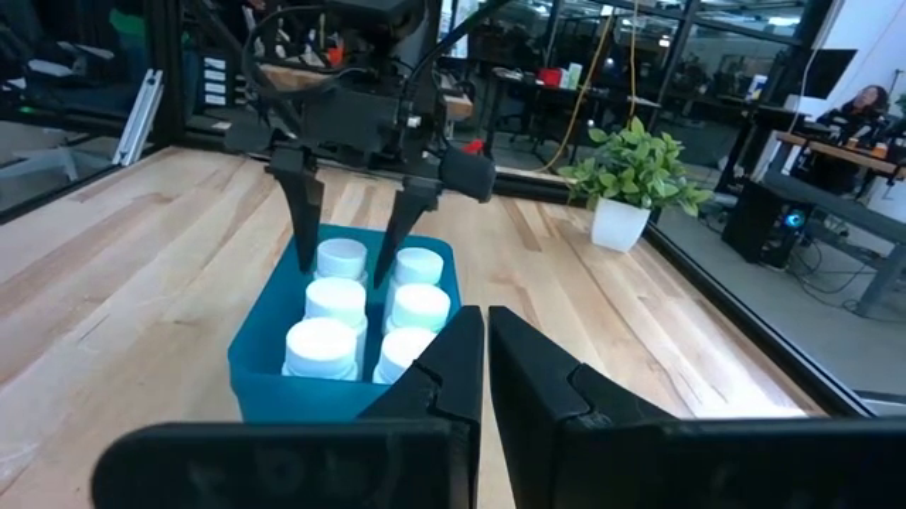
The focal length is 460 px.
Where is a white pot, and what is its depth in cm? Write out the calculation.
Location: (620, 219)
Endpoints: (594, 220), (642, 232)
Span in the image = sqrt((642 - 594)^2 + (232 - 220)^2) = 49 px
True span: about 6.2 cm
Distance from the camera = focal length * true span / span in the image = 460 * 6.2 / 49 = 58.2 cm
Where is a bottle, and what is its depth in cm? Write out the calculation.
Location: (319, 337)
Endpoints: (287, 344), (355, 350)
Span in the image = sqrt((355 - 287)^2 + (350 - 344)^2) = 68 px
True span: about 3.2 cm
Distance from the camera = focal length * true span / span in the image = 460 * 3.2 / 68 = 21.6 cm
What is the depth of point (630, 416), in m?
0.058
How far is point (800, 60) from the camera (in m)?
3.436
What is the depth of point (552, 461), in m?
0.060
